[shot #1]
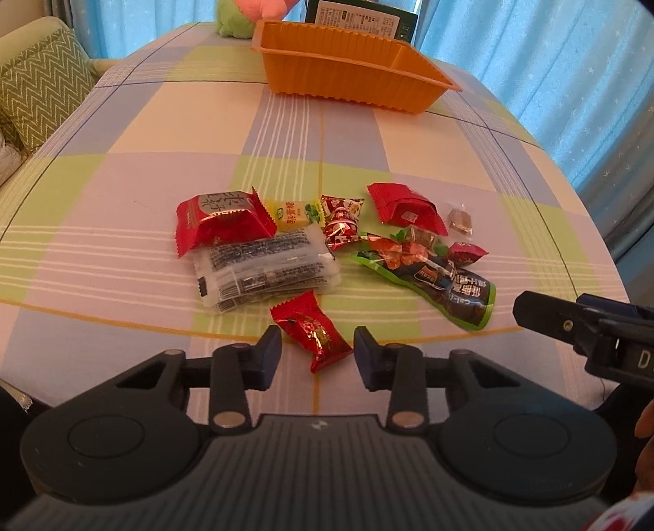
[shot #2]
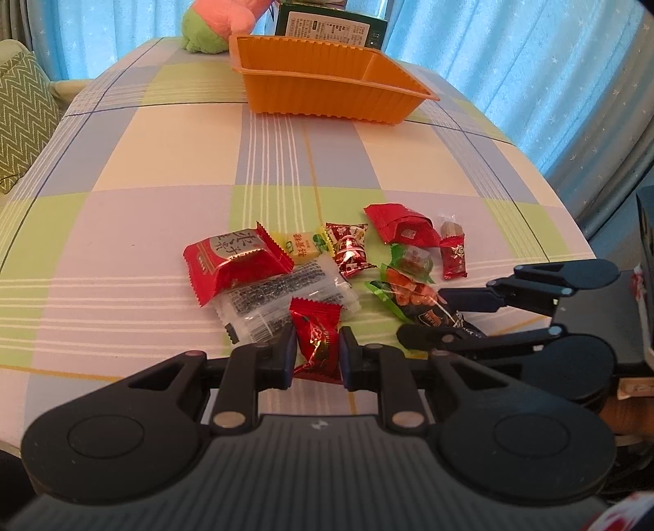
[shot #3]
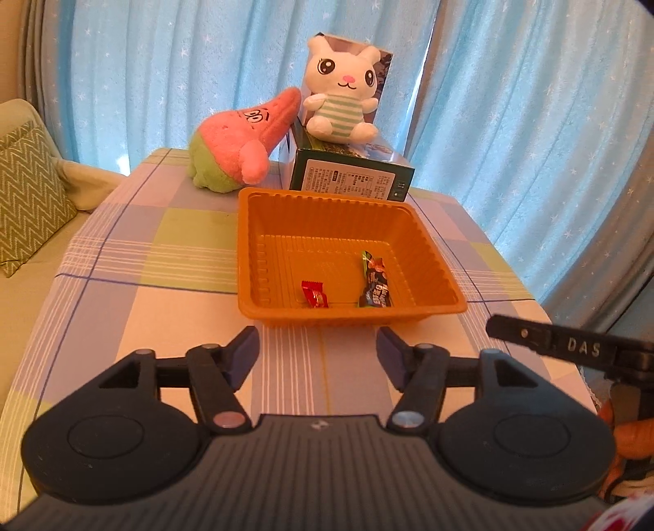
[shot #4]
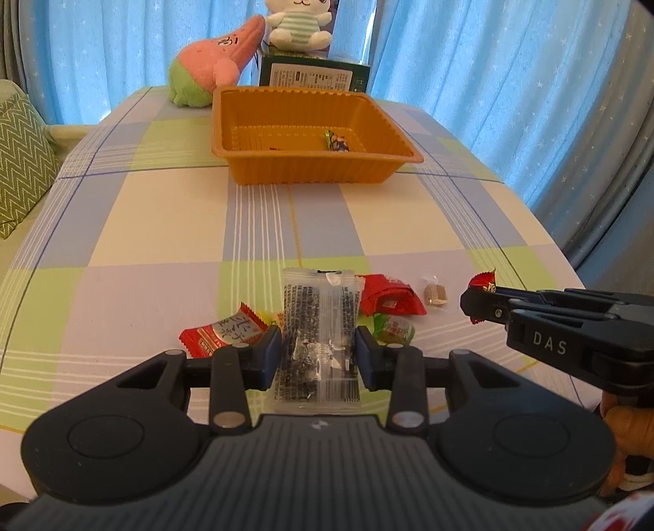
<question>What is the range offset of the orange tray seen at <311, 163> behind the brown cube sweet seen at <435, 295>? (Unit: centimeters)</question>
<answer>Around 6.2 centimeters</answer>
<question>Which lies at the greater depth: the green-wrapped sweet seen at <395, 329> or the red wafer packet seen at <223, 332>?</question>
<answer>The green-wrapped sweet</answer>
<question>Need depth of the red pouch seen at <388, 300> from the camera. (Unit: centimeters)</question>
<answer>Around 26.2 centimeters</answer>
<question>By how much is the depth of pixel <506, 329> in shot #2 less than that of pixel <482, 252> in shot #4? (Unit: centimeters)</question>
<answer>13.4 centimeters</answer>
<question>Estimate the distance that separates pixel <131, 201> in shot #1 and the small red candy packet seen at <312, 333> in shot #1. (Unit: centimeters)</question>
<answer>Around 18.1 centimeters</answer>
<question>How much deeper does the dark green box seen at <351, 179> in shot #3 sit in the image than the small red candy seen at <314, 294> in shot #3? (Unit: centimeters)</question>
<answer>Around 11.5 centimeters</answer>
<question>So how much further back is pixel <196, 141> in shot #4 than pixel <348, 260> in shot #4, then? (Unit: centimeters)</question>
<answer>Around 11.1 centimeters</answer>
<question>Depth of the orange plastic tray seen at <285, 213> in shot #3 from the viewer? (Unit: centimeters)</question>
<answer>Around 42.6 centimeters</answer>
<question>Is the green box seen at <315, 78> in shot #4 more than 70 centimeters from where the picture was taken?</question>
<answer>No</answer>
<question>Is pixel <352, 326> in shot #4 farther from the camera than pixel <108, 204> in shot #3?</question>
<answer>No</answer>
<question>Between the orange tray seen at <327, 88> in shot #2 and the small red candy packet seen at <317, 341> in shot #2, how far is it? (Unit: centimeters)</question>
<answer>Around 29.1 centimeters</answer>
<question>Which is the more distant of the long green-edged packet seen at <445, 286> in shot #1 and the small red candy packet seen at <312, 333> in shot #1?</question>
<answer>The long green-edged packet</answer>
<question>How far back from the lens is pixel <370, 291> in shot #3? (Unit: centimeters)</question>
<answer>Around 38.4 centimeters</answer>
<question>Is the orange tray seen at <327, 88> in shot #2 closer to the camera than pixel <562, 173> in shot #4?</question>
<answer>Yes</answer>
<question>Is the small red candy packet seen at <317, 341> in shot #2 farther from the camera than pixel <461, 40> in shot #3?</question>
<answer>No</answer>
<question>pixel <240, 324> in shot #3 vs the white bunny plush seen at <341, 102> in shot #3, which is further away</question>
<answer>The white bunny plush seen at <341, 102> in shot #3</answer>
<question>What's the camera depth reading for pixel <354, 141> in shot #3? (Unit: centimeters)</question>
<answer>Around 45.8 centimeters</answer>
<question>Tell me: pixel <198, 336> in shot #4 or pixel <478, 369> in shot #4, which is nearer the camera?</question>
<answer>Pixel <478, 369> in shot #4</answer>
